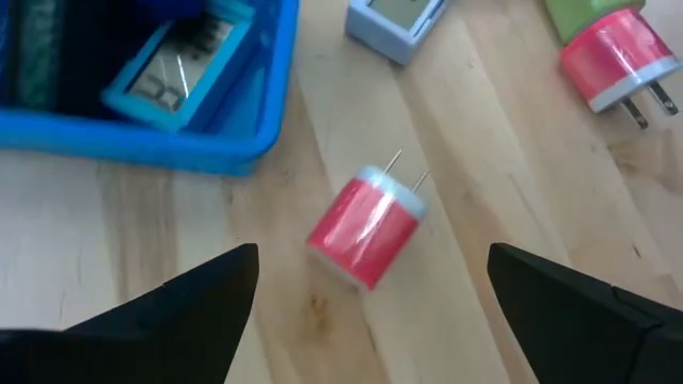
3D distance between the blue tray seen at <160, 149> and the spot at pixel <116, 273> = 69 millimeters.
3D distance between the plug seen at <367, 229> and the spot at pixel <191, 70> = 93 millimeters.
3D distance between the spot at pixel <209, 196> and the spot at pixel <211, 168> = 13 millimeters.
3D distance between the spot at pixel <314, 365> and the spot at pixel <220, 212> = 68 millimeters.
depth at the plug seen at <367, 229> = 111 millimeters.
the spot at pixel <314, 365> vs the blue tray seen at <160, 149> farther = The spot at pixel <314, 365>.
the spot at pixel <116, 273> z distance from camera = 126 millimeters.
